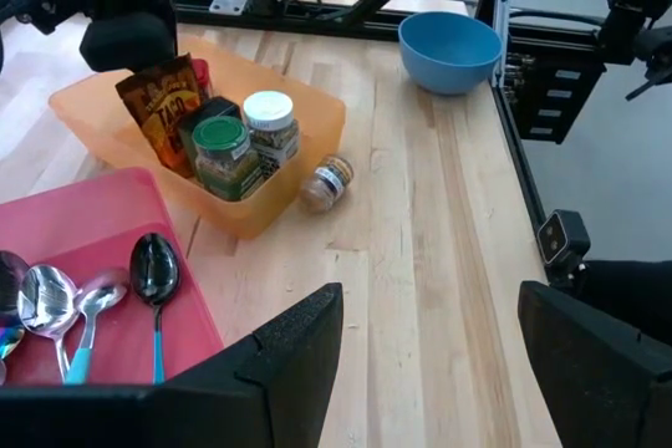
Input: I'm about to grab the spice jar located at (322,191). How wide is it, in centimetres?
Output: Somewhere near 3.6 cm.
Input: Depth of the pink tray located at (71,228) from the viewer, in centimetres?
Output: Roughly 36.7 cm from the viewpoint.
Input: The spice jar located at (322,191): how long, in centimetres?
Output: My estimate is 6.4 cm.
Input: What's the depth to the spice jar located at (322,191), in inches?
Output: Looks like 16.5 in.
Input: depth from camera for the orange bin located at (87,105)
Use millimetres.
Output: Its depth is about 445 mm.
